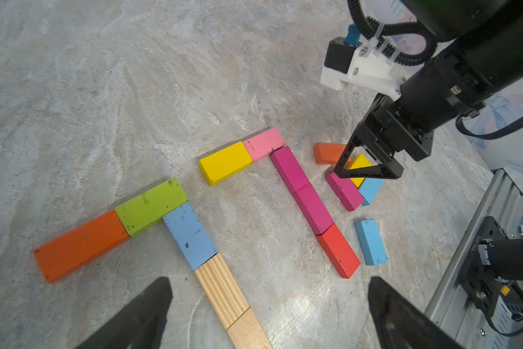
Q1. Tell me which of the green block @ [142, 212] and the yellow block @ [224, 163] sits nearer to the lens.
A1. Pretty sure it's the green block.

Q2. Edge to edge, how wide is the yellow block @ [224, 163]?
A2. The yellow block @ [224, 163]: about 31 mm.

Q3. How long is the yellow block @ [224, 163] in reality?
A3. That's around 58 mm.

